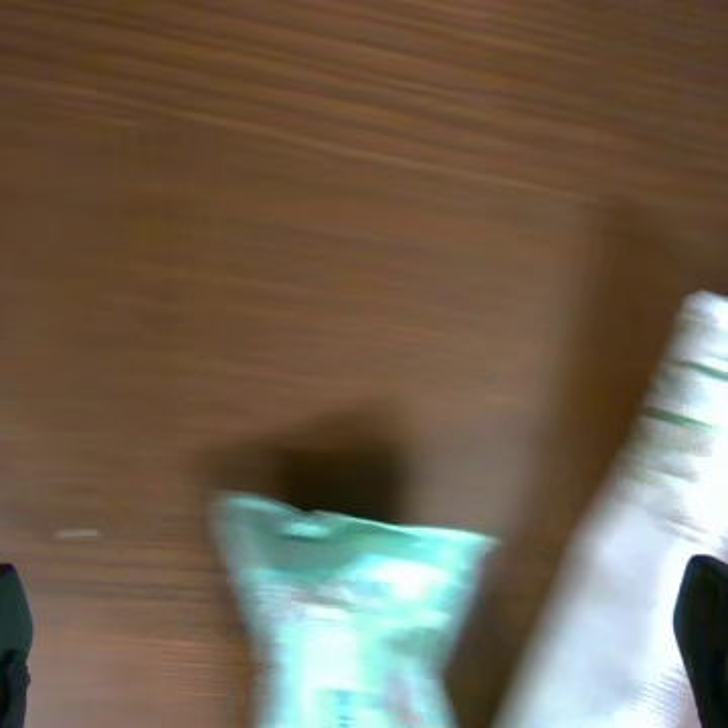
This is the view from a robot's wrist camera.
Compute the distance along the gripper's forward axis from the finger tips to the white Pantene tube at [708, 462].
3.8 in in the pointing direction.
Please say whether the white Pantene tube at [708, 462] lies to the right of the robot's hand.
yes
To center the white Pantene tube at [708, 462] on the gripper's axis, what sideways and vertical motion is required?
The gripper should go 4.2 in right and 1.7 in down.
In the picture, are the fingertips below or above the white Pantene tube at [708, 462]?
In the picture, the fingertips are below the white Pantene tube at [708, 462].
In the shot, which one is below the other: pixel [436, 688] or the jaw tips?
In the shot, pixel [436, 688] is below the jaw tips.
